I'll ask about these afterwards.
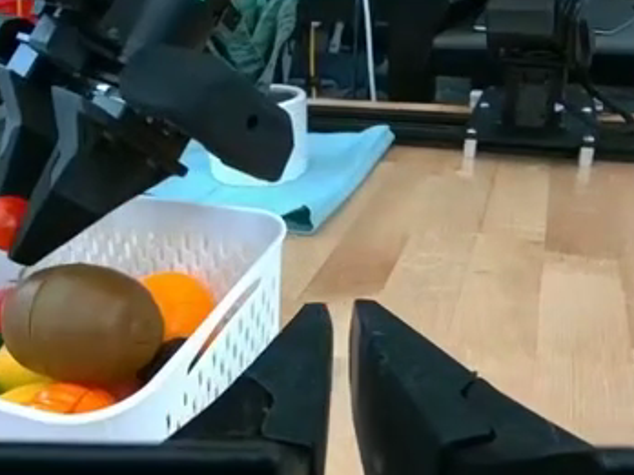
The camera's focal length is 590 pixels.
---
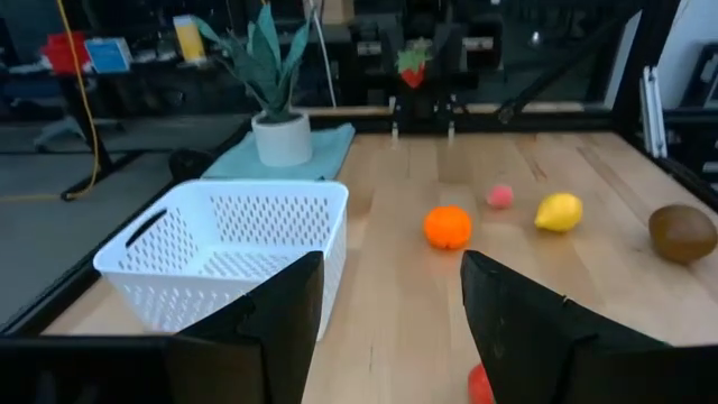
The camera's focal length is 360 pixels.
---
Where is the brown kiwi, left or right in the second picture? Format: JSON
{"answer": "right"}
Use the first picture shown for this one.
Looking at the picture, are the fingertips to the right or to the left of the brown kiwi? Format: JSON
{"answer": "right"}
